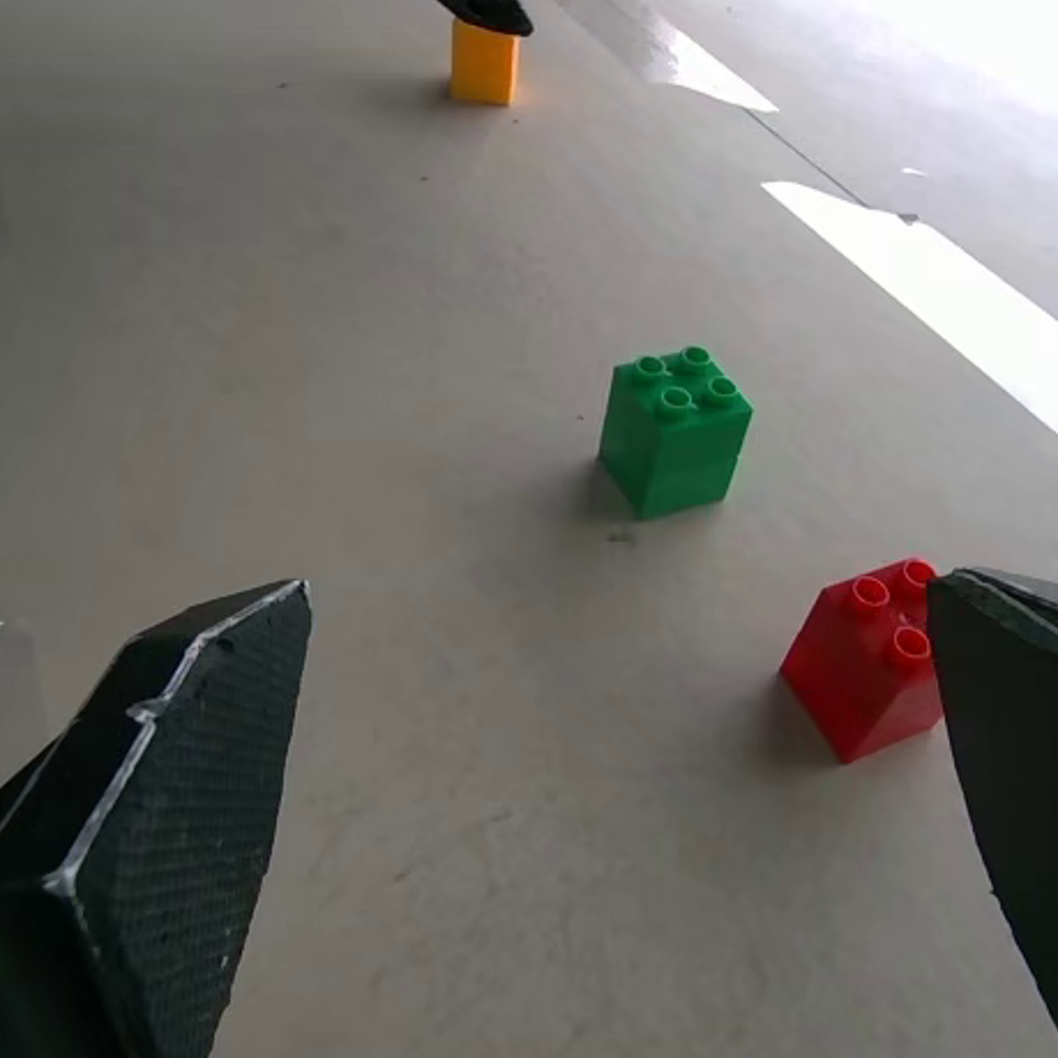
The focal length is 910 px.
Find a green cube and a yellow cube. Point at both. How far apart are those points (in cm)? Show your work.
Green cube: at (678, 418), depth ~ 25.1 cm
Yellow cube: at (482, 56), depth ~ 43.5 cm
Offset in the image plane ~ 20.5 cm
Depth offset = 43.5 - 25.1 = 18.4 cm
Distance = sqrt(offset in the image plane**2 + depth offset**2) = sqrt(20.5**2 + 18.4**2) = 27.5 cm
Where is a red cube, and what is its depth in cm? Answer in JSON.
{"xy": [858, 667], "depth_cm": 20.9}
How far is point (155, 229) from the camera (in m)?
0.35
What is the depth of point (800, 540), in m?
0.27
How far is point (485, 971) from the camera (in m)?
0.18
